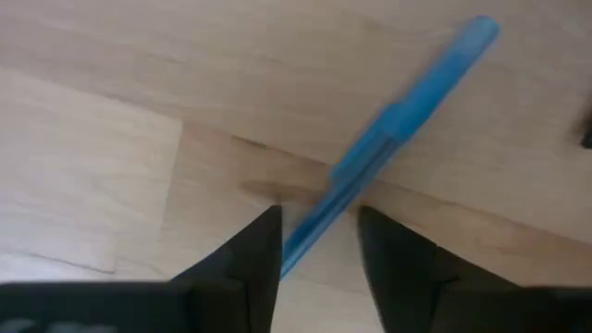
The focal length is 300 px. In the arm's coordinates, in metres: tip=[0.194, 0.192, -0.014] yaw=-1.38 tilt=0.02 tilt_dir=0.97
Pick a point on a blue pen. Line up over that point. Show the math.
Blue pen: pixel (398, 134)
Going straight down, the gripper lands at: (325, 216)
Error right in the picture ~ 0.022 m
Error up in the picture ~ 0.030 m
Picture right, in the arm's axes = (cos(yaw), sin(yaw)) = (cos(-1.38), sin(-1.38)) = (0.190, -0.982)
Picture up, in the arm's axes = (-sin(yaw), cos(yaw)) = (0.982, 0.190)
Move = error right * picture right + error up * picture up = 0.022 * (0.190, -0.982) + 0.030 * (0.982, 0.190) = (0.034, -0.016) m
New position = tip + move = (0.194, 0.192) + (0.034, -0.016) = (0.228, 0.176) m
Distance to move = sqrt(0.034**2 + (-0.016)**2) = 0.038 m
Lined up already (within 0.02 m)? 0.038 >= 0.02, so no
